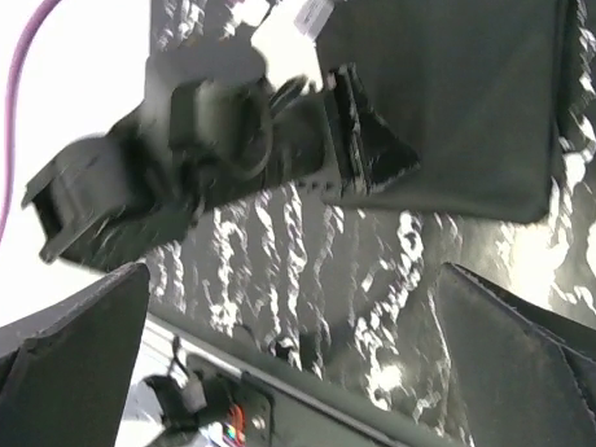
How far apart, point to point, are the spot at pixel <143, 426> and the spot at pixel <385, 261> (metres)? No need to be exact.
Roughly 0.34 meters in a straight line.
How far off is the spot at pixel <73, 232> from whoever took this picture (metres)? No need to be exact.
About 0.29 meters.
I'm trying to tell which is farther from the camera, the spot at pixel <385, 261> or the spot at pixel <166, 153>.
I'd go with the spot at pixel <385, 261>.
Measure the straight-line distance from the spot at pixel <157, 198> to the spot at pixel <310, 438>. I need it in metres. No need to be exact.
My estimate is 0.41 meters.
Between the spot at pixel <73, 232> and the spot at pixel <117, 324>, how far is it (metres)? No need to be exact.
About 0.19 meters, straight-line.
The spot at pixel <117, 324> — depth (metres)? No need to be exact.
0.12 meters, roughly.
Would you say the spot at pixel <157, 198> is behind the spot at pixel <143, 426>, depth-wise, from the camera's view? Answer yes or no.
No.
the spot at pixel <310, 438> further than 0.2 meters from cam
Answer yes or no.
Yes.
